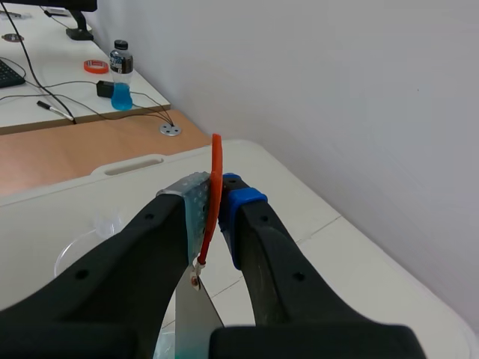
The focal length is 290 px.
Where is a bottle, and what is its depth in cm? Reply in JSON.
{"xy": [120, 57], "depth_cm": 90.2}
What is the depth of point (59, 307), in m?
0.055
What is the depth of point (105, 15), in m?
1.341
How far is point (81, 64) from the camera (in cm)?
119.0
